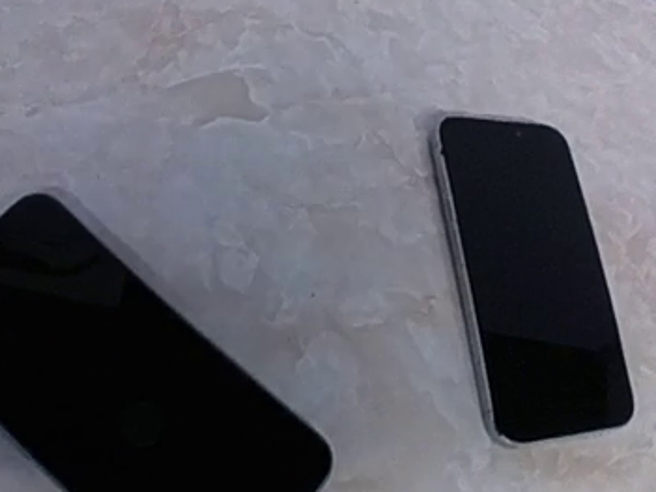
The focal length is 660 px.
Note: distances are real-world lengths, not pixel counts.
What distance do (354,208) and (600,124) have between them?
15.8cm

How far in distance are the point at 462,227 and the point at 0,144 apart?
7.53 inches

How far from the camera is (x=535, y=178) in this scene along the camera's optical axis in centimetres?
28.9

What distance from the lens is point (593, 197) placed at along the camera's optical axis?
307 millimetres

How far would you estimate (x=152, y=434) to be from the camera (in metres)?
0.20

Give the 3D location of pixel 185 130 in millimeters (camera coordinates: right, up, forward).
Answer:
(-58, 47, 265)

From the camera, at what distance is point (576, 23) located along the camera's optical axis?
14.44 inches

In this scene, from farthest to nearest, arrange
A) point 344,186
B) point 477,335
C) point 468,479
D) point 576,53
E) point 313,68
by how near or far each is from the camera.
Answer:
point 576,53, point 313,68, point 344,186, point 477,335, point 468,479

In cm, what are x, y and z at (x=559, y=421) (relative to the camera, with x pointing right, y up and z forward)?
(9.1, -6.9, 24.2)

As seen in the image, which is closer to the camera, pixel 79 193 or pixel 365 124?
pixel 79 193

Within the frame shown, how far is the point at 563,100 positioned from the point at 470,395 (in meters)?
0.18

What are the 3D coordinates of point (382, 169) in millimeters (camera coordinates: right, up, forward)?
(23, 33, 280)

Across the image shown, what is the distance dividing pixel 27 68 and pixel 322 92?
131mm

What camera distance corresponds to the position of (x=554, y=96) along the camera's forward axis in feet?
1.09

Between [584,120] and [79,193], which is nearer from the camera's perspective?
[79,193]

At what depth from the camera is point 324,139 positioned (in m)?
0.28

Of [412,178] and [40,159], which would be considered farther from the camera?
[412,178]

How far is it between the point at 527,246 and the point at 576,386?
6.3 cm

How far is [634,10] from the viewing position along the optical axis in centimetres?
39.5

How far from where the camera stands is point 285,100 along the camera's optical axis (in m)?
0.28

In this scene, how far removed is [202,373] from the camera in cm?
21.6

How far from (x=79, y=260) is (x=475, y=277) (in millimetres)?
152

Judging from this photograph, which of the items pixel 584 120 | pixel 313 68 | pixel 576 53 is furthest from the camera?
pixel 576 53
